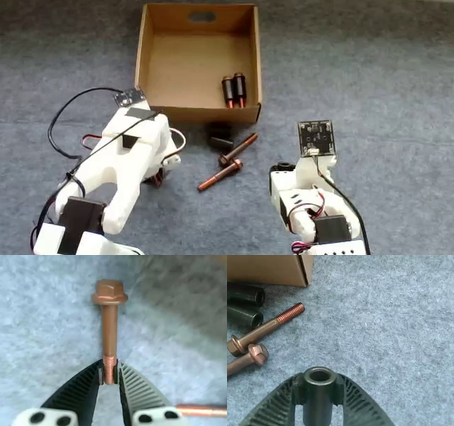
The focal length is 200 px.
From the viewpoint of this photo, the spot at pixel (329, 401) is 111 millimeters away.
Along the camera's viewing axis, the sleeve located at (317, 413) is 111 millimeters out.
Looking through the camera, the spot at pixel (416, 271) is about 200 millimeters away.
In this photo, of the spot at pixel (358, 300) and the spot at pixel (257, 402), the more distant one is the spot at pixel (358, 300).
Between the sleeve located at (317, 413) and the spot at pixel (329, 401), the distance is 9 millimeters.
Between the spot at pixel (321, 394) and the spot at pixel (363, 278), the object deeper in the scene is the spot at pixel (363, 278).
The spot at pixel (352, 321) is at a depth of 186 millimeters.
